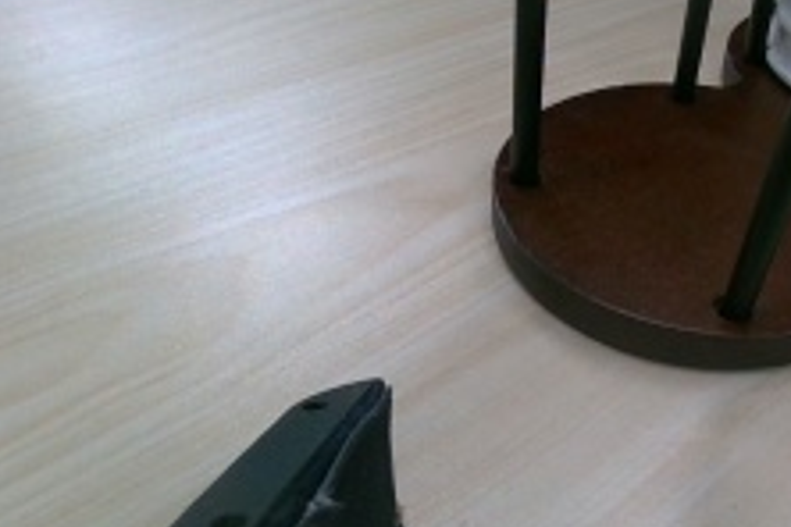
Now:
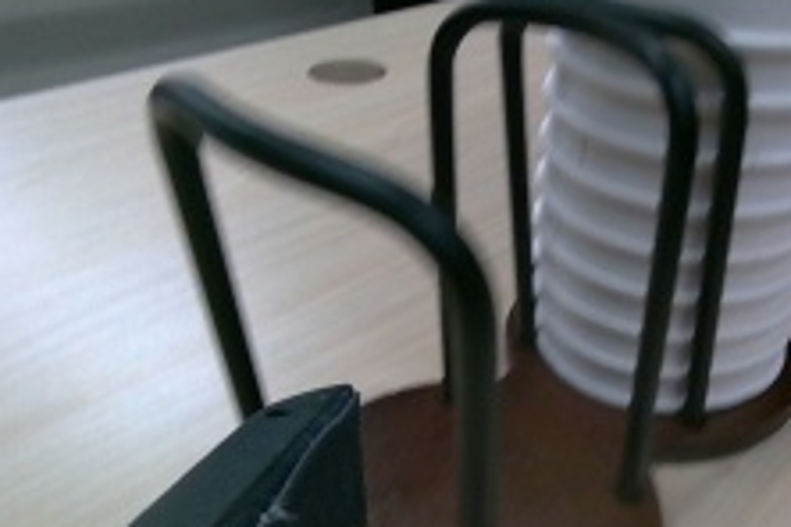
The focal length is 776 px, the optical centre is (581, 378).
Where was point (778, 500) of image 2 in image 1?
out of view
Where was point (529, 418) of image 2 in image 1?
[764, 122]
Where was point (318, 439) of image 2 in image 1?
on the gripper
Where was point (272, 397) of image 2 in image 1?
[486, 90]
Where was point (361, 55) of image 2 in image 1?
out of view
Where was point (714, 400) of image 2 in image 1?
out of view
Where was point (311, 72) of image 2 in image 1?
out of view
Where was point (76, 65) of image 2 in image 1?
out of view
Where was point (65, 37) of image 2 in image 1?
out of view
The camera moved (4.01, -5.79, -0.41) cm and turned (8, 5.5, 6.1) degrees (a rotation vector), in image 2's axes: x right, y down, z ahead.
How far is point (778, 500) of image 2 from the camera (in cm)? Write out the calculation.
Match in image 1: out of view, so can't triangulate
Depth ≈ 23.3 cm
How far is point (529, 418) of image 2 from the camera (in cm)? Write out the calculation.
Match in image 1: (764, 122)
Lens distortion: small
With the camera's turn undone = (764, 122) rotated by (-8, -5.5, -6.1) degrees = (661, 228)
Disparity in y = 228 - 418 = -190 px
Pixels from centre = 228 - 378 = -150 px
Depth = (focal length * move down - pixels from centre * move ahead) / disparity = (776 * (-5.79) - (-150) * (-0.41)) / (-190) = (-4493.04 - 61.5) / (-190) = -4554.54 / (-190) = 24.0 cm
